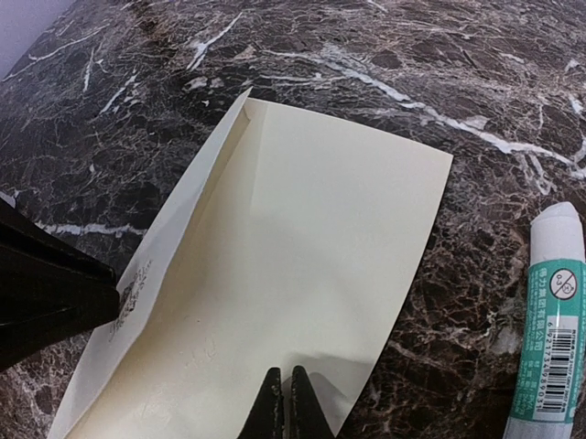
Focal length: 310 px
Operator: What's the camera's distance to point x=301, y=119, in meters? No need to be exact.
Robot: Roughly 0.14 meters
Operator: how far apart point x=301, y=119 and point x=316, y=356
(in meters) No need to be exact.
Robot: Roughly 0.10 meters
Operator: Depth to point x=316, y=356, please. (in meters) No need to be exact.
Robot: Roughly 0.10 meters
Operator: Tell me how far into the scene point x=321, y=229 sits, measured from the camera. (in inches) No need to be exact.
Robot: Roughly 5 inches
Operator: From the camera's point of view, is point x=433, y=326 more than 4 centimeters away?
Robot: Yes
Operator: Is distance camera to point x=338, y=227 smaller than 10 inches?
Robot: Yes
